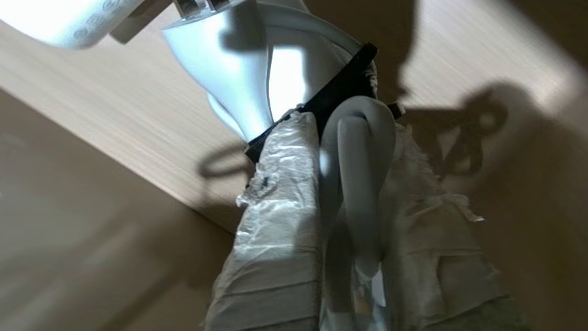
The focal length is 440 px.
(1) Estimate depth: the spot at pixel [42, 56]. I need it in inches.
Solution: The spot at pixel [42, 56] sits about 11 inches away.
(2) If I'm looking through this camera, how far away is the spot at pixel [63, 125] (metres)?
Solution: The camera is 0.30 metres from the spot at pixel [63, 125].
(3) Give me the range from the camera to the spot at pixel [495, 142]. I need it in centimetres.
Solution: 29 centimetres.
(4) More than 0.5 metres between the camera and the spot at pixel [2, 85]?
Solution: No.
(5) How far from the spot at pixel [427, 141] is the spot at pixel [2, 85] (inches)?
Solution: roughly 11 inches
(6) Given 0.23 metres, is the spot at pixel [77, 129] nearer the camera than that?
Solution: No.
